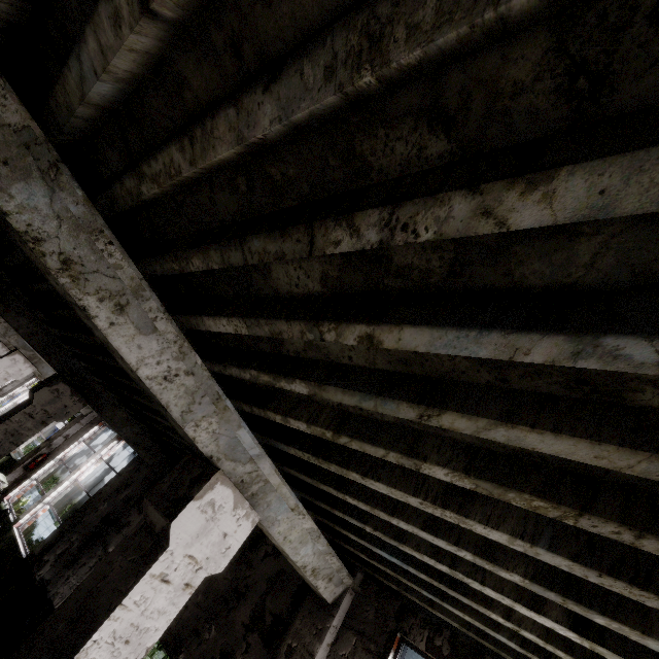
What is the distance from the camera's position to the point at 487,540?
8.07 feet

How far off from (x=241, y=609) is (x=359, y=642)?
198cm

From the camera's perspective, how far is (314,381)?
2.25 meters

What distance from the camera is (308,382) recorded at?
2287 mm

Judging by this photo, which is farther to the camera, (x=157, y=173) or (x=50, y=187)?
(x=50, y=187)

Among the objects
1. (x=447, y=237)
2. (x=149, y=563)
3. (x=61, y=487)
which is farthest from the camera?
(x=61, y=487)

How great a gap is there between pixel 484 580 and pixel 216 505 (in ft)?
7.74

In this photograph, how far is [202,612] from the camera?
5328mm

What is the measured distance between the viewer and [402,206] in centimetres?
115

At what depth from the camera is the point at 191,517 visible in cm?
279

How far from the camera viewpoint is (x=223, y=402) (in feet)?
9.59

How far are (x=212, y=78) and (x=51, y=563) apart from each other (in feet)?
32.1

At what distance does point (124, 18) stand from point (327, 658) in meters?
6.35

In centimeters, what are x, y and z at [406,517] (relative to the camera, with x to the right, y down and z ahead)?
(66, 162, 283)

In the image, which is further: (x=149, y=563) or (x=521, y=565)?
(x=149, y=563)

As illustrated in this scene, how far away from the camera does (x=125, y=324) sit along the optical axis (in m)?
2.41

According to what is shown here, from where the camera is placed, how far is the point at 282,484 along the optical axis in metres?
3.51

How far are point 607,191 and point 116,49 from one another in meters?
1.95

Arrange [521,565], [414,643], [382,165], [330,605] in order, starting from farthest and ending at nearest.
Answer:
[330,605], [414,643], [521,565], [382,165]

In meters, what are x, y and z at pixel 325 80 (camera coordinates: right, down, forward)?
(-0.01, -0.78, 1.04)

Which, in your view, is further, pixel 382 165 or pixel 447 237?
pixel 382 165

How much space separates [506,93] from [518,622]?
152 inches

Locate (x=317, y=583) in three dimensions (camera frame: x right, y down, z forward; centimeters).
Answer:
(-15, 332, 431)
